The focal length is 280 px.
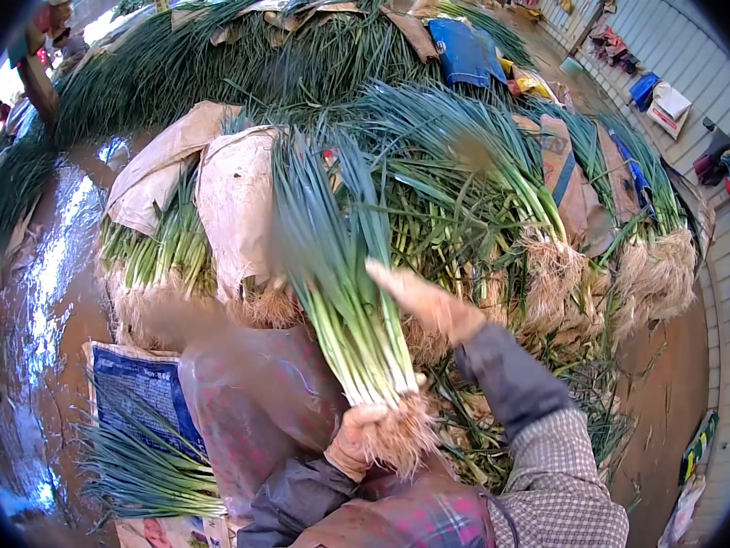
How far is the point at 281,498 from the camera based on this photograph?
0.277 metres

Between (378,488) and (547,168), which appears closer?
(378,488)

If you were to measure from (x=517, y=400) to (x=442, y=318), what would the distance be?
0.151 meters

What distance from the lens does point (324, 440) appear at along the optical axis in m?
0.349

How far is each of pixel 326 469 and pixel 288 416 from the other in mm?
92

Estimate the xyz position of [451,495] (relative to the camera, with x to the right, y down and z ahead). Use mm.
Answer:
(92, 235, 220)

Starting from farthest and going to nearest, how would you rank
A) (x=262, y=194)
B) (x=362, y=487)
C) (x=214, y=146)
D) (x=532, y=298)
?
1. (x=214, y=146)
2. (x=262, y=194)
3. (x=532, y=298)
4. (x=362, y=487)

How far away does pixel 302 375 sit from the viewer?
37.2cm

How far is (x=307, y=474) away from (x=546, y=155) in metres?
0.911

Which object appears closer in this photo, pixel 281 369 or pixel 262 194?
pixel 281 369

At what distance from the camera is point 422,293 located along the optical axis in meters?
0.376

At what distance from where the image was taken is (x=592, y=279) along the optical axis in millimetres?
573

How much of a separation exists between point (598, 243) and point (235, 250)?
84.0 cm

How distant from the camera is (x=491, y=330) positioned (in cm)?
33.6

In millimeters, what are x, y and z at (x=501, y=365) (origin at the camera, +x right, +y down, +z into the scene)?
(175, 116, 317)

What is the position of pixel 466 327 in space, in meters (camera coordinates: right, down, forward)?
(0.137, 0.072, 0.356)

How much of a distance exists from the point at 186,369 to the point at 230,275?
0.803 ft

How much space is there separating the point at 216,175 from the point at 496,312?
0.742m

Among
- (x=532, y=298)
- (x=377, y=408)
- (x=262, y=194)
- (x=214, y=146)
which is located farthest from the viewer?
(x=214, y=146)

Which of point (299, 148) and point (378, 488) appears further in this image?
point (299, 148)

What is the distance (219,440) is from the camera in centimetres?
29.0

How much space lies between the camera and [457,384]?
74.8cm

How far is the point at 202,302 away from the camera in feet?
1.935
